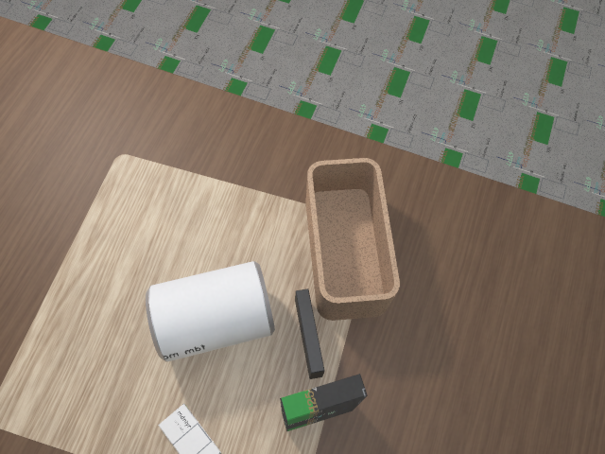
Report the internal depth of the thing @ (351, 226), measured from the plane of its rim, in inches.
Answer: 2.3
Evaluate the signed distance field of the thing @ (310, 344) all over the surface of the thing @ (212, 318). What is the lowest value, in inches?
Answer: 1.0
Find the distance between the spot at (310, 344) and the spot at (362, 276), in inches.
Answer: 4.0
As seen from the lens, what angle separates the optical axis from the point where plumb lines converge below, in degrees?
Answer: 24
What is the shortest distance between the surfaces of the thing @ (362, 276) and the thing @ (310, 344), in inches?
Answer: 0.3
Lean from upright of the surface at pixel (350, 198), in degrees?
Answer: 90
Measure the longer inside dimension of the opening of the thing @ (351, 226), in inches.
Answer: 5.6
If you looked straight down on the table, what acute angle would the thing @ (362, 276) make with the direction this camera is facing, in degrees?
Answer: 8
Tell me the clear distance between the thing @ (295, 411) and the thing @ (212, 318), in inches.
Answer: 2.7
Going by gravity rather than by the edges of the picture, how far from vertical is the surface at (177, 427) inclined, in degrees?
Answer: 90
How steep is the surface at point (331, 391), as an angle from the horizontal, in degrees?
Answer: 0
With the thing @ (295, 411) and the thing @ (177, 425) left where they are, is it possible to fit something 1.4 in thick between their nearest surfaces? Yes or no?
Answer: Yes.
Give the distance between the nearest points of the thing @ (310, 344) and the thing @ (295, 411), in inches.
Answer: 0.8
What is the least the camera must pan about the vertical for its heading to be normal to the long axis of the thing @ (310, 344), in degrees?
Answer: 79
